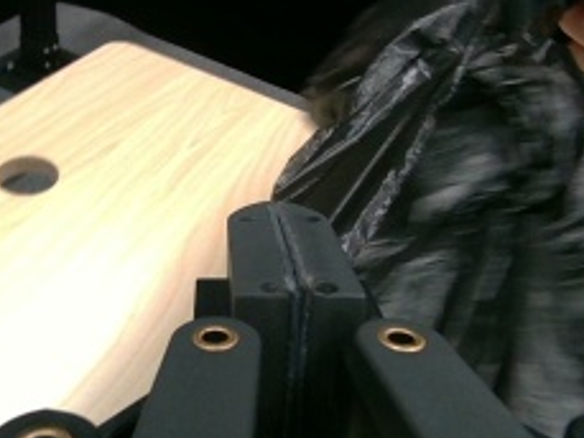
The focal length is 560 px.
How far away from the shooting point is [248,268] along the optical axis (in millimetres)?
90

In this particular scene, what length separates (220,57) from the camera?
1569mm

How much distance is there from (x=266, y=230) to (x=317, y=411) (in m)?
0.037

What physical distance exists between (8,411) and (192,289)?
142 mm

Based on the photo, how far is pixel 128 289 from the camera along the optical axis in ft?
1.230

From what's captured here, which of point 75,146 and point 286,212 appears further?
point 75,146

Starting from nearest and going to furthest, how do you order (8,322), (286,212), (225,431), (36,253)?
(225,431)
(286,212)
(8,322)
(36,253)

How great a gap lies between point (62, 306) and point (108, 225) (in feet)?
0.270

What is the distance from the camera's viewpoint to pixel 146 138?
49.8cm

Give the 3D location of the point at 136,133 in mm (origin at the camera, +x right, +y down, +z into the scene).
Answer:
(-145, -80, 501)

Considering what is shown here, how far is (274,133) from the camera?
55.1 centimetres

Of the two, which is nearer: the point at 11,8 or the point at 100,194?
the point at 100,194

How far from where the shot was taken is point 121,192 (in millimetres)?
441

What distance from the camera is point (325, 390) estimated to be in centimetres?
8.5

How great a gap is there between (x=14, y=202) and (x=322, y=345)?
38.9cm

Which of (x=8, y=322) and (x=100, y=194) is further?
(x=100, y=194)

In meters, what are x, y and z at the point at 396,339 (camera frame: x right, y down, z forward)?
(0.014, 0.016, 0.076)

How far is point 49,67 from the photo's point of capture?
1.580 meters

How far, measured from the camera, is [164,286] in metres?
0.384

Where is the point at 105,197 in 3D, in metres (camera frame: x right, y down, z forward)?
(-0.151, -0.018, 0.432)

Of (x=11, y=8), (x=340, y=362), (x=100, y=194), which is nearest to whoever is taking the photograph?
(x=340, y=362)

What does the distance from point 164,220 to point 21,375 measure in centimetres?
16.1
